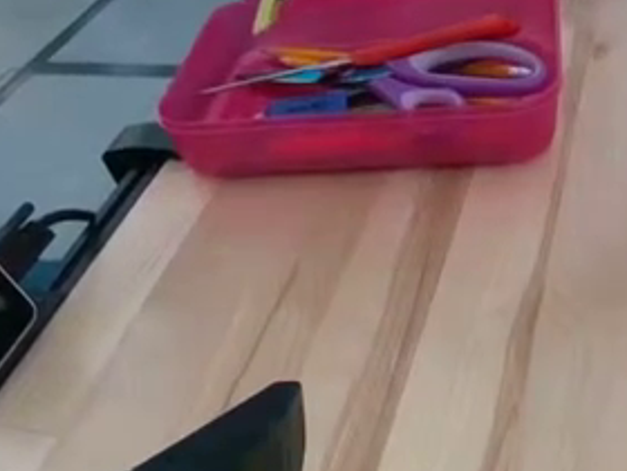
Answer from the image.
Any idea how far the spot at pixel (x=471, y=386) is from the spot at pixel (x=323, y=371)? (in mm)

Close to 64 mm.

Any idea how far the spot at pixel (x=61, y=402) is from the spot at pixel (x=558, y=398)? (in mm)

Close to 214 mm.

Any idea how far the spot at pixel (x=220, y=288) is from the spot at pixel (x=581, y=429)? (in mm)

Close to 182 mm.

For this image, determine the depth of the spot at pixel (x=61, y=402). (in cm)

33.1 cm from the camera.

